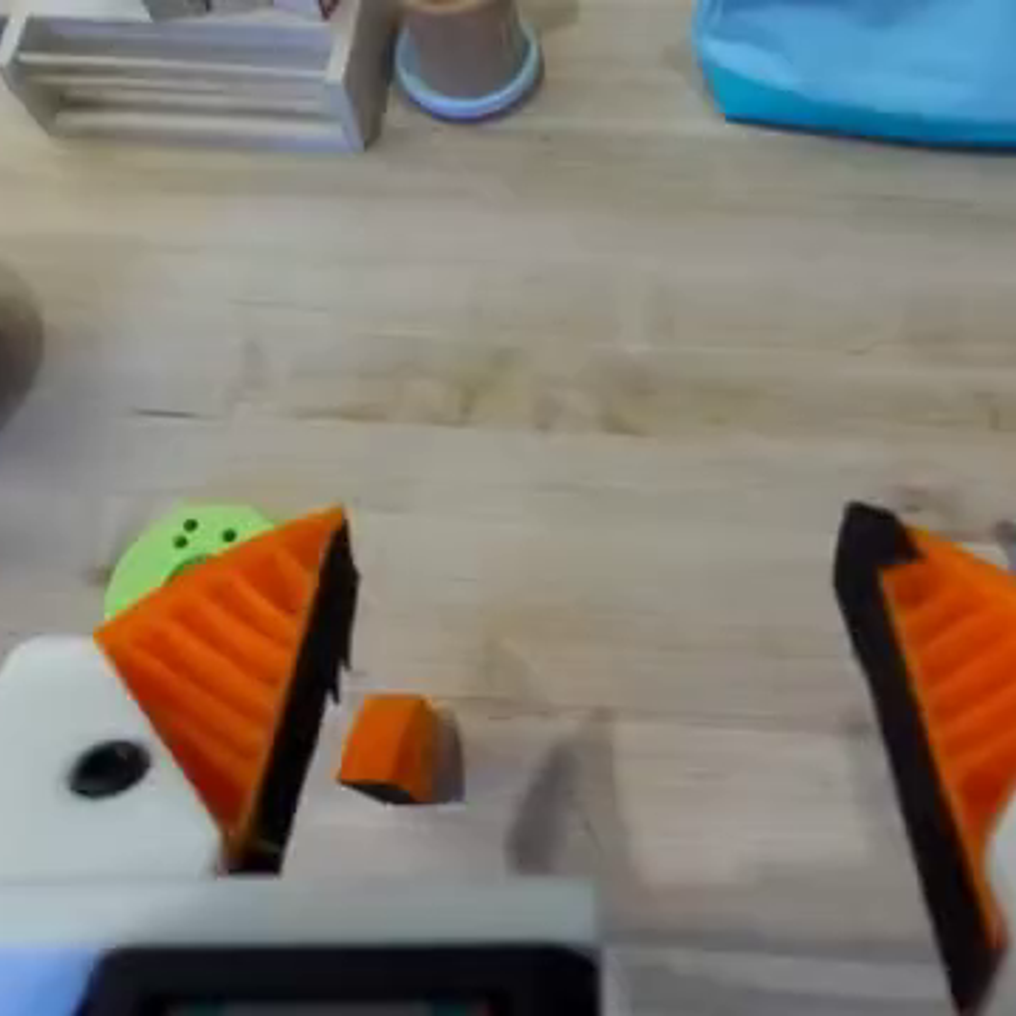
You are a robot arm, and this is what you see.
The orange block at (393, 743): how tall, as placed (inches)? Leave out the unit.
3.4
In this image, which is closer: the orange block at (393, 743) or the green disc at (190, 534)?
orange block
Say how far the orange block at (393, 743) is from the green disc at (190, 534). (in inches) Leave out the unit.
6.2
